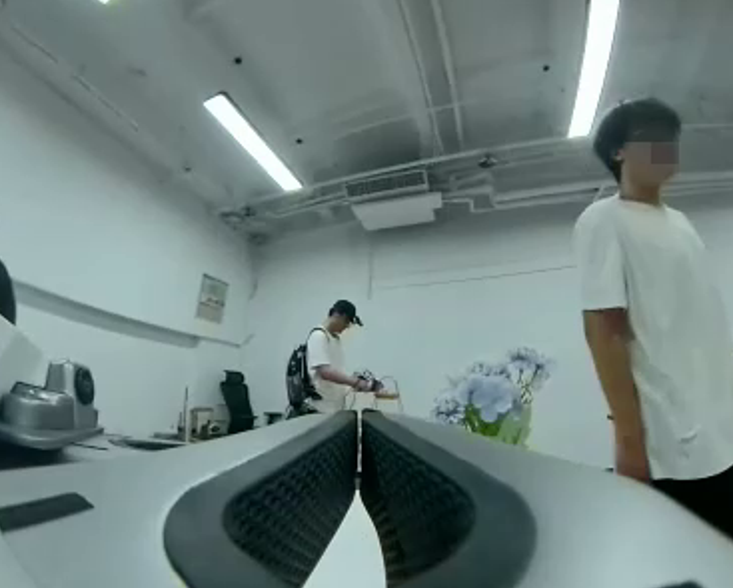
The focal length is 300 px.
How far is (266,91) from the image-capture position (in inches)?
86.28

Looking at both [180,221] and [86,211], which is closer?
[86,211]

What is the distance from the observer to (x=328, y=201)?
327.0 centimetres

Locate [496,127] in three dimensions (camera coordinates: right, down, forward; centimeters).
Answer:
(140.4, -175.5, 276.8)

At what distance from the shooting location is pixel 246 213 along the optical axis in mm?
3210

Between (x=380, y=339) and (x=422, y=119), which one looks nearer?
(x=422, y=119)

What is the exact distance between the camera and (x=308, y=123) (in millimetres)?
2578

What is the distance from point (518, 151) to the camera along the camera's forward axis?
9.334 ft

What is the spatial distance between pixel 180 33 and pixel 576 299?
422.7 centimetres

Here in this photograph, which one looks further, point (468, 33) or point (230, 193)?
point (230, 193)

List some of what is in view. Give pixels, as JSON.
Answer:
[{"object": "flowers", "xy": [496, 395]}]

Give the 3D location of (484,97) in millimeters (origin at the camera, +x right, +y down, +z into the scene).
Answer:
(1142, -1854, 2399)

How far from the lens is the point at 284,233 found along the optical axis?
161.20 inches

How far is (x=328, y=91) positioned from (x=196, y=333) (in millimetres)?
2848

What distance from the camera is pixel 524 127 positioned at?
8.971 ft

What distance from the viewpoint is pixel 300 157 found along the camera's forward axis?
301.7 cm

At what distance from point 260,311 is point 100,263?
2.05 metres

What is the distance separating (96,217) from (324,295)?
253.5 centimetres
